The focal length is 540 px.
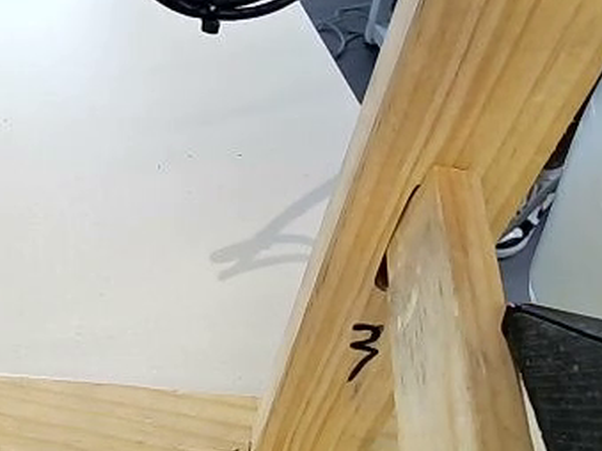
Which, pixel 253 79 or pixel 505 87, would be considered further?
pixel 253 79

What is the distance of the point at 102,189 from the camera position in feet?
0.93

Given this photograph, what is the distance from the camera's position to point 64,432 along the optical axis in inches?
6.71

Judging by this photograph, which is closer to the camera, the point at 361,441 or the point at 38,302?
the point at 361,441

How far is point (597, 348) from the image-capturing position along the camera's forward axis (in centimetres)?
7.7

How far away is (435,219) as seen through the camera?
0.10m

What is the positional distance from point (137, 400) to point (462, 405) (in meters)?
0.16

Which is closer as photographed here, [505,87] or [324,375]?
[505,87]

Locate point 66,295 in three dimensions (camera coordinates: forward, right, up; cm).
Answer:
(24.2, -11.0, -3.3)

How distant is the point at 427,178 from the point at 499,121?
0.69 inches

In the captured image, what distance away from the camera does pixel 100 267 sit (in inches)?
10.00

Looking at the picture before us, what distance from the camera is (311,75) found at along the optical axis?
0.36m

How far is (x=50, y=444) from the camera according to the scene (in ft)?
0.55

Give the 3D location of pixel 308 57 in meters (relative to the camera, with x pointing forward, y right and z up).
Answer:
(0.373, 0.004, 0.112)

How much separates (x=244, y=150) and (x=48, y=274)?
0.13m

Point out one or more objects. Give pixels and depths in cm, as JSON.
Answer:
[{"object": "thin crossbar", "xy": [471, 428], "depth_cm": 8.3}, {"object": "leg", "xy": [522, 36], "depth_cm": 10.4}]

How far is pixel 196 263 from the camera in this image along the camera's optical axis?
26.3cm

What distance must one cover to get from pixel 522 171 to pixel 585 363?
5.4 centimetres
